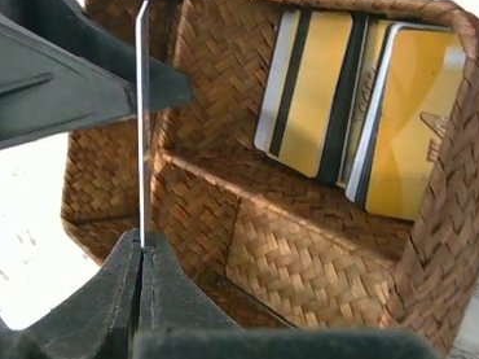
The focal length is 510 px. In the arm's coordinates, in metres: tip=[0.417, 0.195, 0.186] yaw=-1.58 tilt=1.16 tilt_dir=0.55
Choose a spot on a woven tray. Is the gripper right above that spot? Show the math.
Woven tray: at (277, 248)
Going straight down, the gripper lands at: (358, 220)
Offset right in the picture: about -0.092 m
Offset up in the picture: about -0.025 m
Picture right, in the arm's axes = (cos(yaw), sin(yaw)) = (cos(-1.58), sin(-1.58)) = (-0.009, -1.000)
Picture up, in the arm's axes = (-sin(yaw), cos(yaw)) = (1.000, -0.009)
Move = offset right * picture right + offset up * picture up = -0.092 * (-0.009, -1.000) + (-0.025) * (1.000, -0.009) = (-0.024, 0.092) m
Goal = tip + move = (0.417, 0.195) + (-0.024, 0.092) = (0.393, 0.287) m
Distance to move = sqrt((-0.024)^2 + 0.092^2) = 0.095 m
Lined up (within 0.02 m)? 0.095 >= 0.02, so no
